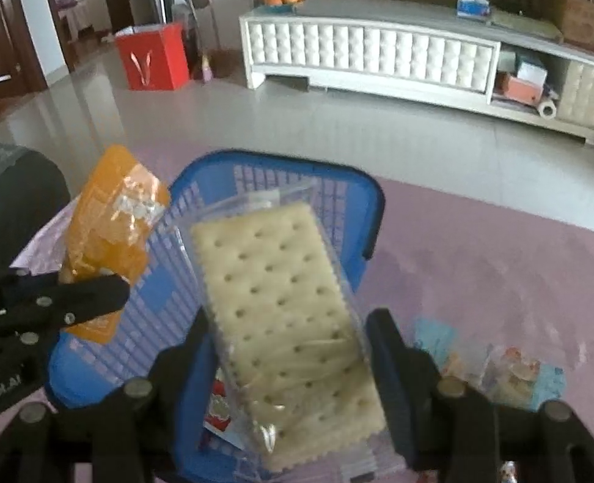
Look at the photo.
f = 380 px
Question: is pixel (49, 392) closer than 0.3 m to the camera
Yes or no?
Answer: yes

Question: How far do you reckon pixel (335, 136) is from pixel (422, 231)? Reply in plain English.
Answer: 1.04 m

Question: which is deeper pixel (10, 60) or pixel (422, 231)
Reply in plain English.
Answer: Pixel (10, 60), by depth.

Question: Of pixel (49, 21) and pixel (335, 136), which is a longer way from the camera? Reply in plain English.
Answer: Pixel (49, 21), by depth.

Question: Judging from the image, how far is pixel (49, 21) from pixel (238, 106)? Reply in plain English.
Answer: Roughly 2.00 m in a straight line.

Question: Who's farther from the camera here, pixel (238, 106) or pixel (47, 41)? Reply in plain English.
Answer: My answer is pixel (47, 41).

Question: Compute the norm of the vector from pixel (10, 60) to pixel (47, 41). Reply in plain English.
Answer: 0.39 m or so.

